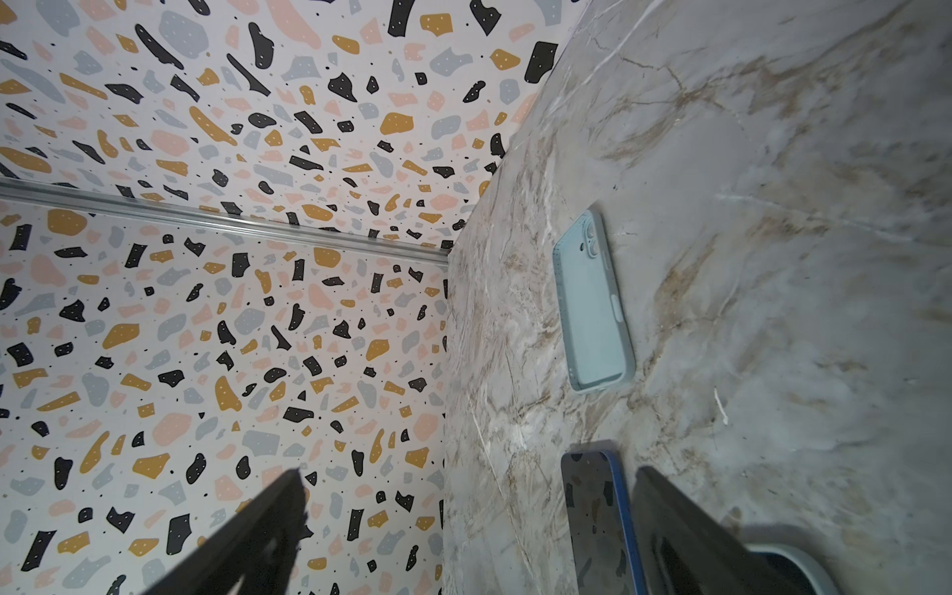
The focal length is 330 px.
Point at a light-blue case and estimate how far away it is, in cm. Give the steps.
Pixel: (600, 358)
Opposite edges: (569, 228), (606, 386)
Size in the image = sqrt((606 - 569)**2 + (386 - 228)**2) = 162 px
Actual size ~ 15.0 cm
Distance from the camera = focal length * actual size / size in the image = 330 * 15.0 / 162 = 30.6 cm
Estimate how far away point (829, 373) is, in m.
0.15
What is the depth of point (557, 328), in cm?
35.5
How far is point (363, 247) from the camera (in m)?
0.86
